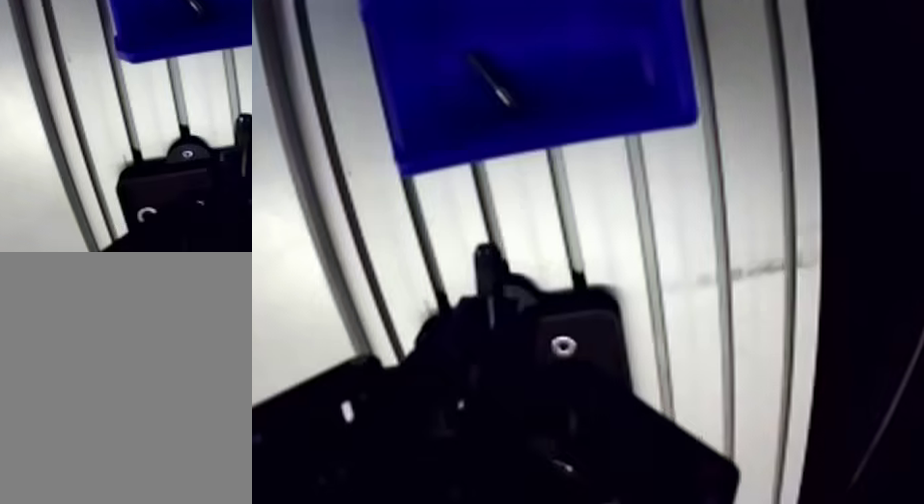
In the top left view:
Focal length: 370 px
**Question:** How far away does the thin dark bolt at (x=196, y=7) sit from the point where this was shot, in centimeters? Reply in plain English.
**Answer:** The z-distance from the camera to the thin dark bolt at (x=196, y=7) is 28.6 centimeters.

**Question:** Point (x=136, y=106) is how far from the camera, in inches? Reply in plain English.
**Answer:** Looking through the camera, point (x=136, y=106) is about 13.5 inches away.

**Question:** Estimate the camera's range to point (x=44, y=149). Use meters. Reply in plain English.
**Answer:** The range from the camera to point (x=44, y=149) is 0.360 meters.

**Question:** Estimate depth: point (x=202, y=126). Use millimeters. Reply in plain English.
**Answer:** The z-distance from the camera to point (x=202, y=126) is 341 millimeters.

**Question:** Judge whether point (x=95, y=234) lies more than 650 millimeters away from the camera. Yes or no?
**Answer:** no

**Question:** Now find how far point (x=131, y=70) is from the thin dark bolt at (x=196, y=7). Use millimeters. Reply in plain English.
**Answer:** The thin dark bolt at (x=196, y=7) and point (x=131, y=70) sit about 81 millimeters from each other.

